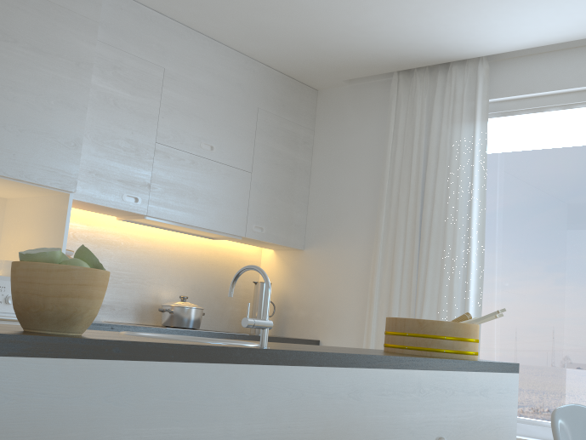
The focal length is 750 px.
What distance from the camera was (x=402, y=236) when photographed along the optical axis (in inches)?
183

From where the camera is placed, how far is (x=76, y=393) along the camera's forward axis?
1.46 meters

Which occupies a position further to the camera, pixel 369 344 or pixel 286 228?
pixel 286 228

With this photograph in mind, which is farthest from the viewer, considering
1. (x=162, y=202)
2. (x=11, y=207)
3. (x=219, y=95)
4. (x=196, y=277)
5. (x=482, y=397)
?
(x=196, y=277)

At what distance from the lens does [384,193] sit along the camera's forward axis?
4.78 m

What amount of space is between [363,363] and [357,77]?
3.15 meters

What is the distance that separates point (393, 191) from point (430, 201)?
289mm

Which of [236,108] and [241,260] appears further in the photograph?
[241,260]

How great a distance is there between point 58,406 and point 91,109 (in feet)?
8.84

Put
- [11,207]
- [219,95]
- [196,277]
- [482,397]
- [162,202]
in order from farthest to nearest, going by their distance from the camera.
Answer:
[196,277] > [219,95] > [162,202] > [11,207] > [482,397]

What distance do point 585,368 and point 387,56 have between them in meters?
2.12

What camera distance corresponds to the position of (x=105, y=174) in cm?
394

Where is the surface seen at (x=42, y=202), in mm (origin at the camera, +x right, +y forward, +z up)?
(-1234, 3699, 84)

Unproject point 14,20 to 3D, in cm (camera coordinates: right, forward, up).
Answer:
(-124, 334, 89)

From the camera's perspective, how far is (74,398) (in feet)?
4.76

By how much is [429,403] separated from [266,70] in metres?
2.99

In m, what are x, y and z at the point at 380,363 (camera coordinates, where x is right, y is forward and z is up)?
(0.26, 2.28, -0.43)

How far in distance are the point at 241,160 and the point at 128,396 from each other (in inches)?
129

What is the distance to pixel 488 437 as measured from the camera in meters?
2.84

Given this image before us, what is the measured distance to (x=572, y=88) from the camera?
4.19 metres

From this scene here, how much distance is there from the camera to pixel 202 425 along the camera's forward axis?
1.71m

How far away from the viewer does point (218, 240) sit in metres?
5.11

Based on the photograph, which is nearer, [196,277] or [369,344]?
[369,344]
